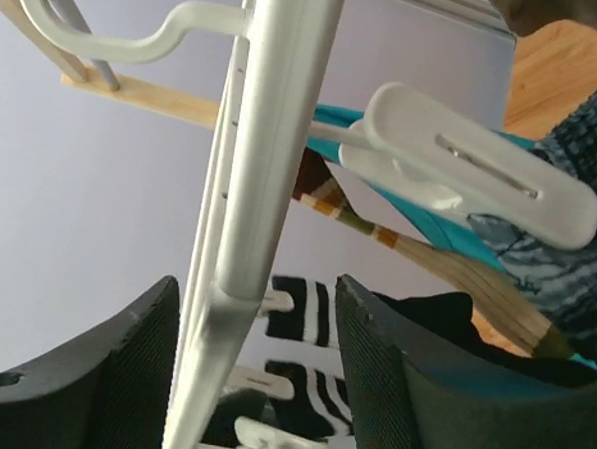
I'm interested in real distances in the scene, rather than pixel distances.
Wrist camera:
Please give distance of the spot at pixel (x=95, y=422) from the spot at pixel (x=7, y=103). Tell me briefly.
=> Approximately 77.0 cm.
is the camera less than 40 cm away from the spot at pixel (x=35, y=299)
=> no
Looking at this photo, is the spot at pixel (x=7, y=103) farther from the camera than the spot at pixel (x=438, y=72)?
=> no
Work out which of the spot at pixel (x=95, y=422) and the spot at pixel (x=509, y=59) is closer to the camera. Tell me briefly.
=> The spot at pixel (x=95, y=422) sits closer.
How far away from the viewer does the spot at pixel (x=383, y=9) sit? Tell me briefly.
=> I'd say 88.1 cm.
Please tell me the depth of the spot at pixel (x=355, y=78) as seen from the camera. Tell me briefly.
=> 85.7 cm, roughly.
Not the pixel distance, the real one: how far is the spot at pixel (x=383, y=9) from the spot at pixel (x=35, y=299)? Tell me briefly.
=> That's roughly 74.2 cm.
If I drew a straight line from the spot at pixel (x=509, y=59) to the spot at pixel (x=355, y=78), how long would it be? Tell me briefly.
=> About 29.0 cm apart.
